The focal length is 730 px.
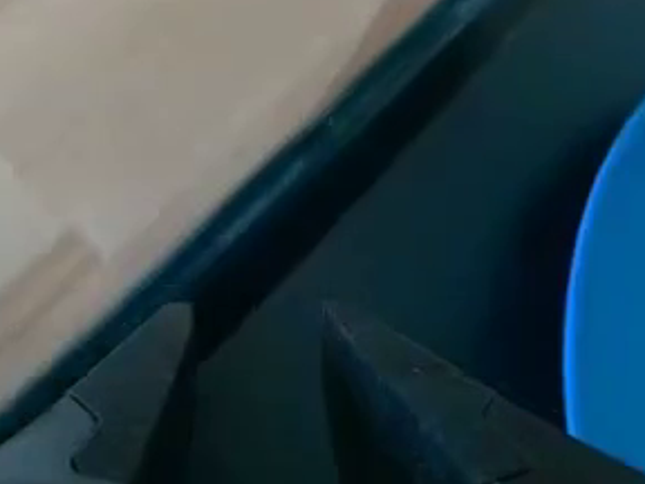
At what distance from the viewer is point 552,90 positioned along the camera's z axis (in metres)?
0.227

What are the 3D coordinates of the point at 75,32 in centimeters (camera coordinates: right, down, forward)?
(-6.4, -5.5, 17.9)

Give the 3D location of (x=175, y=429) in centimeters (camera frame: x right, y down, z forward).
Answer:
(-1.6, 2.0, 7.8)

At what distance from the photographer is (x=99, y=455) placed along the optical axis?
61mm

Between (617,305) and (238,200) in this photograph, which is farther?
(617,305)

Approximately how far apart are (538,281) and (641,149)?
0.042 metres

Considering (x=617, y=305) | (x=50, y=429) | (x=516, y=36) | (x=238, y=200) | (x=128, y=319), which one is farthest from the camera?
(x=516, y=36)

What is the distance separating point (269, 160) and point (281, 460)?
0.070 m

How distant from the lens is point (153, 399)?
2.84 inches

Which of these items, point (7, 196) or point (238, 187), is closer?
point (7, 196)

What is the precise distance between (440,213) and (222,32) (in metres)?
0.076

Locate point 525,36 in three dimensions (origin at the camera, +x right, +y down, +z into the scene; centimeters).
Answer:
(6.0, -6.2, 23.0)

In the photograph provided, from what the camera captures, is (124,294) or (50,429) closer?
(50,429)

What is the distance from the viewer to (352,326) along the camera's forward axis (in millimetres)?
99

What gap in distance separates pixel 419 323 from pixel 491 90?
75mm

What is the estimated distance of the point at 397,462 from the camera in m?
0.080

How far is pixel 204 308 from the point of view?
16.8 centimetres

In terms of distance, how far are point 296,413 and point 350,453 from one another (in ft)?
0.249

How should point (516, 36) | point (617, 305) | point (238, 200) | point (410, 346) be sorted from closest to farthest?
point (410, 346), point (238, 200), point (617, 305), point (516, 36)

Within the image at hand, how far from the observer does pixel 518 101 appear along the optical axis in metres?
0.221

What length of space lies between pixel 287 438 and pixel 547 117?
0.401ft

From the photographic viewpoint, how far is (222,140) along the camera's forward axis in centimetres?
18.6

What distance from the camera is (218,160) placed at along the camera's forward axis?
0.184m
